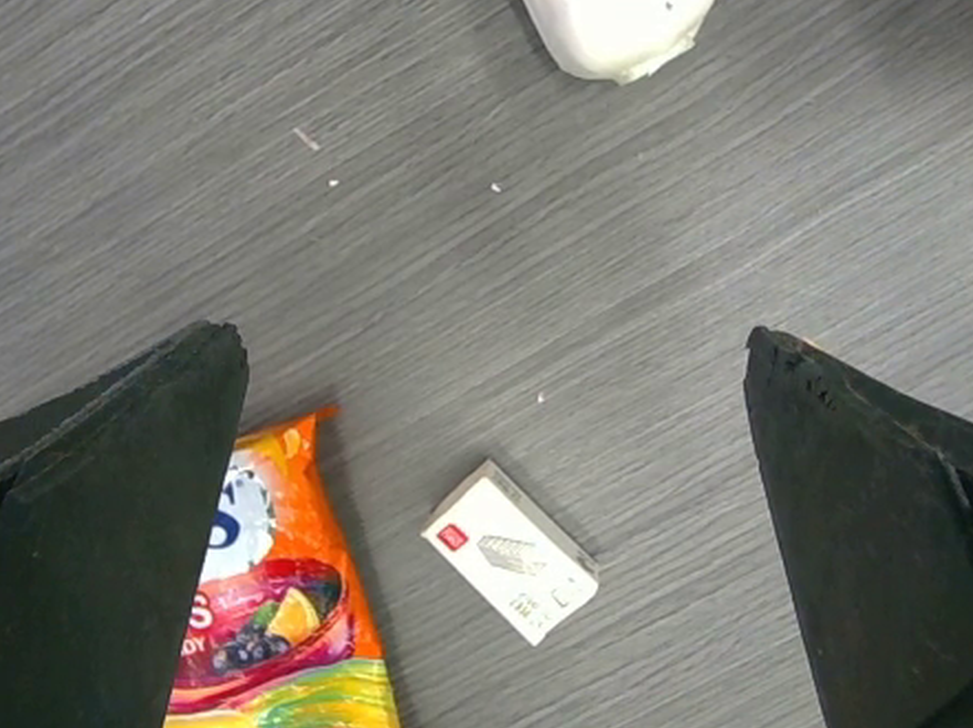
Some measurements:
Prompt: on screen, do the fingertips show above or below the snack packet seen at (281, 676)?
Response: In the image, the fingertips are above the snack packet seen at (281, 676).

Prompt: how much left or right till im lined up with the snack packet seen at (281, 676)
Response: The left/right gap between the gripper fingers and the snack packet seen at (281, 676) measures 7.2 cm to the left.

